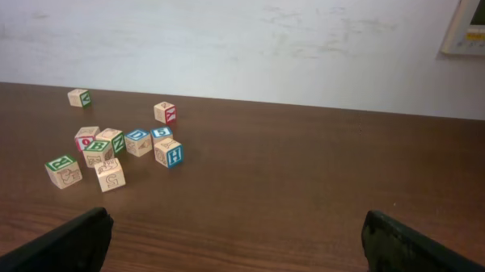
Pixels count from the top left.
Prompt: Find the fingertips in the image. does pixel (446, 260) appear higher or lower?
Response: Pixel (446, 260) is lower in the image.

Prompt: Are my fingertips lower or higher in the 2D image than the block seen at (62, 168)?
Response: The fingertips are lower in the 2D image.

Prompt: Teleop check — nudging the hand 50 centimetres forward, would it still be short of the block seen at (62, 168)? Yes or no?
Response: no

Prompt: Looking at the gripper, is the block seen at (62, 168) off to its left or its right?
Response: Left, that's it.

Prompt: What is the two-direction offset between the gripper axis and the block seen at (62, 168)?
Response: The gripper should go 23.0 centimetres to the left and 12.3 centimetres down.

